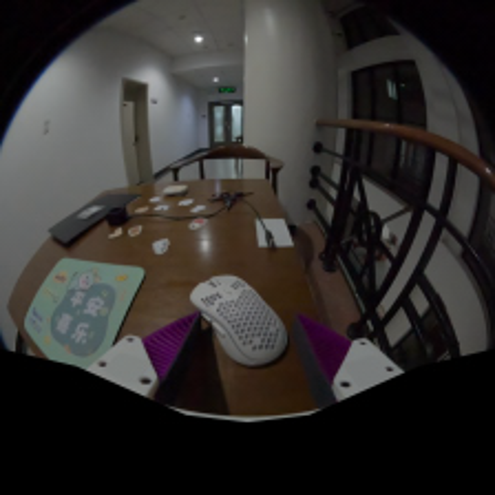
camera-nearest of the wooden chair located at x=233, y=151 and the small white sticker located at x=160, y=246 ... small white sticker
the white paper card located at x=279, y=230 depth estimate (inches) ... 14.6
